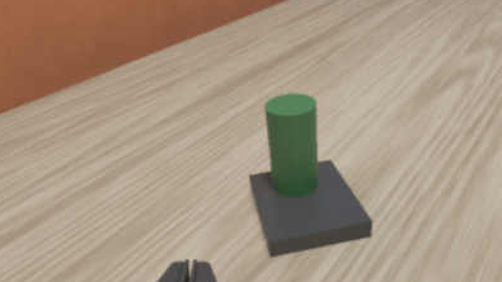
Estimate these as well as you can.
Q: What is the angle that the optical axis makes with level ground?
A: 30°
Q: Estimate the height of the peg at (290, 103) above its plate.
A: 6 centimetres
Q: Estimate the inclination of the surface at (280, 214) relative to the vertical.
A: 90°
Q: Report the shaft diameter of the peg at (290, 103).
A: 3 centimetres
